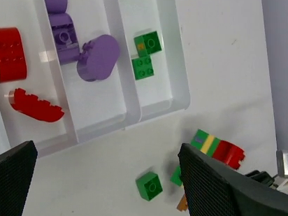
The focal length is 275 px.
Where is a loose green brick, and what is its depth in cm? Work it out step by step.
Pixel: (150, 186)
Opposite edges: (144, 173), (154, 198)
Apparent size = sqrt((154 - 144)^2 + (198 - 173)^2) = 27 px
Actual size ≈ 4.1 cm
Depth = focal length * actual size / apparent size = 275 * 4.1 / 27 = 41.8 cm
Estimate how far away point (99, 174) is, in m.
0.402
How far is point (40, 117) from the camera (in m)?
0.317
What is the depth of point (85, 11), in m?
0.376
